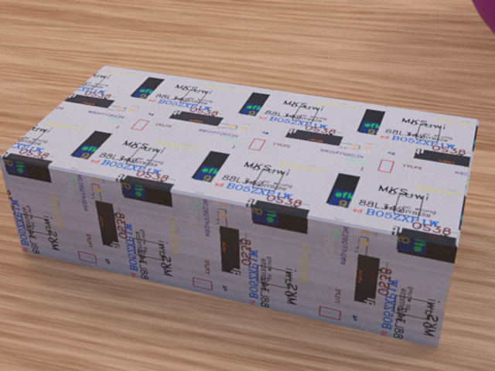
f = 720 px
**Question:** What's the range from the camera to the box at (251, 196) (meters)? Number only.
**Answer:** 0.258

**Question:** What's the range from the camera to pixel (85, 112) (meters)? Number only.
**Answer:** 0.311

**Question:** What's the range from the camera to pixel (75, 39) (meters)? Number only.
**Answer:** 0.497

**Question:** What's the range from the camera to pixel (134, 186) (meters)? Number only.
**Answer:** 0.267

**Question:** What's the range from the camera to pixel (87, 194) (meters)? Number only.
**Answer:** 0.277

